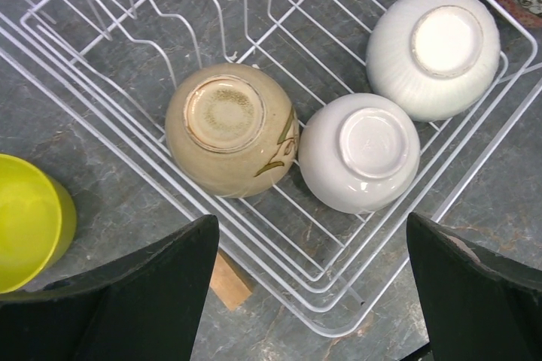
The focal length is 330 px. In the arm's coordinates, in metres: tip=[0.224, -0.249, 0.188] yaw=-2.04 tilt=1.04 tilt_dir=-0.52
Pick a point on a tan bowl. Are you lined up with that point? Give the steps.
Tan bowl: at (231, 116)
Spot straight below the gripper: (297, 228)
Gap right in the image ≈ -0.052 m
Gap up in the image ≈ 0.081 m
Image right, in the arm's axes = (cos(yaw), sin(yaw)) = (cos(-2.04), sin(-2.04)) = (-0.452, -0.892)
Image up, in the arm's axes = (-sin(yaw), cos(yaw)) = (0.892, -0.452)
Move = gap right × image right + gap up × image up = -0.052 × (-0.452, -0.892) + 0.081 × (0.892, -0.452) = (0.096, 0.010) m
New position = tip + move = (0.224, -0.249) + (0.096, 0.010) = (0.320, -0.239) m
Distance to move = √(0.096² + 0.010²) = 0.097 m
Lined up (within 0.02 m)? 0.097 ≥ 0.02, so no
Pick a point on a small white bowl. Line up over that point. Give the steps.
Small white bowl: at (360, 147)
Spot straight below the gripper: (297, 228)
Gap right in the image ≈ 0.047 m
Gap up in the image ≈ 0.063 m
Image right, in the arm's axes = (cos(yaw), sin(yaw)) = (cos(-2.04), sin(-2.04)) = (-0.452, -0.892)
Image up, in the arm's axes = (-sin(yaw), cos(yaw)) = (0.892, -0.452)
Move = gap right × image right + gap up × image up = 0.047 × (-0.452, -0.892) + 0.063 × (0.892, -0.452) = (0.035, -0.070) m
New position = tip + move = (0.224, -0.249) + (0.035, -0.070) = (0.259, -0.319) m
Distance to move = √(0.035² + (-0.070)²) = 0.078 m
Already lined up (within 0.02 m)? 0.078 ≥ 0.02, so no
